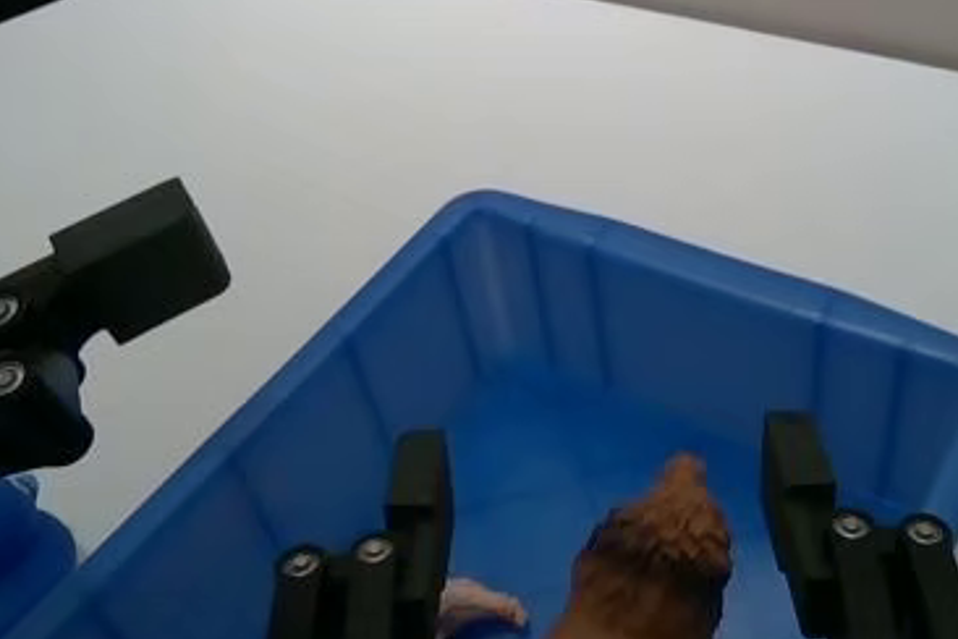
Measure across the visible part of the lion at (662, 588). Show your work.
Physical size ≈ 3.0 cm
Edges: (579, 551), (720, 614)
Size in the image = √((720 − 579)² + (614 − 551)²) = 154 px
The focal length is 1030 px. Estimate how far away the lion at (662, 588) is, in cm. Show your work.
Depth = focal length × physical size ÷ size in the image = 1030 × 3.0 ÷ 154 = 20.1 cm
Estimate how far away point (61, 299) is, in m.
0.136
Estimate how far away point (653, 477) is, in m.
0.326
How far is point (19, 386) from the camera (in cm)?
12.7
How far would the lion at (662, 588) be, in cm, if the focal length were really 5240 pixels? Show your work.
Depth = focal length × physical size ÷ size in the image = 5240 × 3.0 ÷ 154 = 102.1 cm
